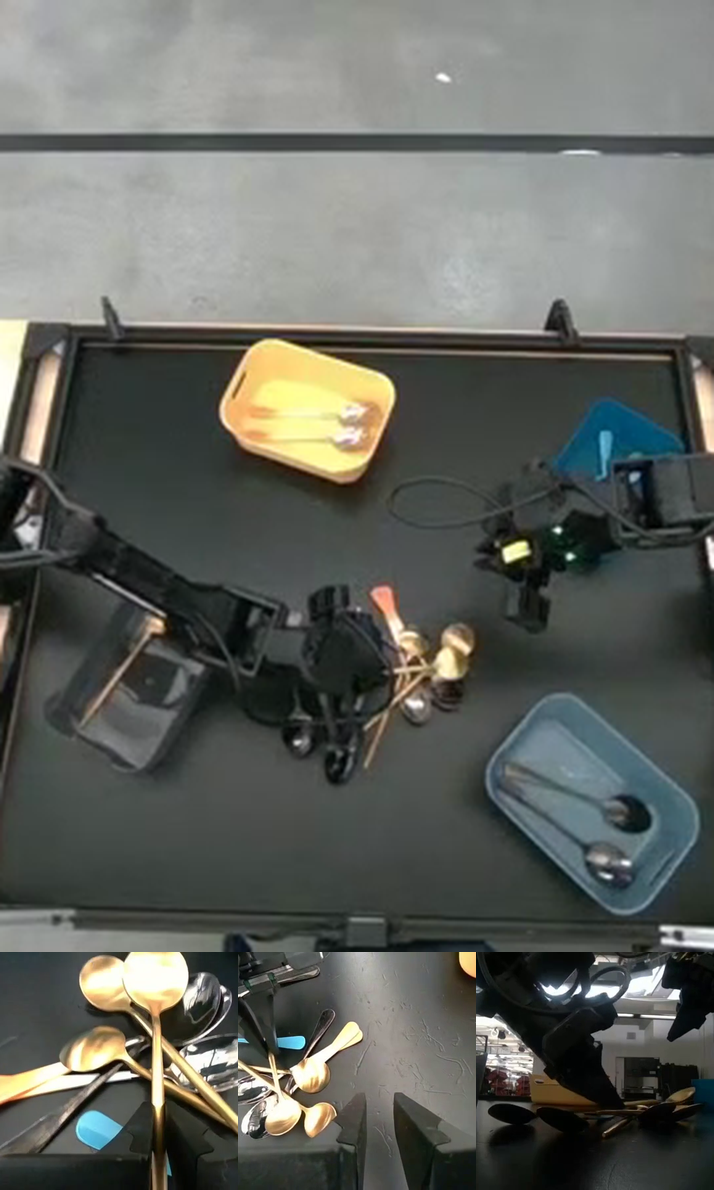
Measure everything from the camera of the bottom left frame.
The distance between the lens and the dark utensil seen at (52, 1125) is 11 cm.
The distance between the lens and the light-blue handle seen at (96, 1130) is 11 cm.
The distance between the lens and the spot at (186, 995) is 13 cm.
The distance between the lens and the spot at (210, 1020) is 12 cm.
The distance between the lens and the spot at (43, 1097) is 12 cm.
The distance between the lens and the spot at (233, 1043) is 11 cm.
